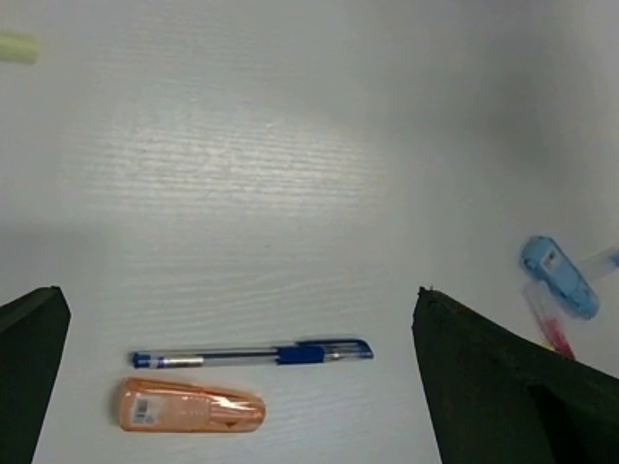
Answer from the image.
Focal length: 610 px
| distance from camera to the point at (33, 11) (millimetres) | 278 |
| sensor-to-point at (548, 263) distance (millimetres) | 441 |
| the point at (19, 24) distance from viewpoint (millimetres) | 276 |
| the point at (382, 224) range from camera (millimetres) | 385 |
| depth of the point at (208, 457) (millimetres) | 345 |
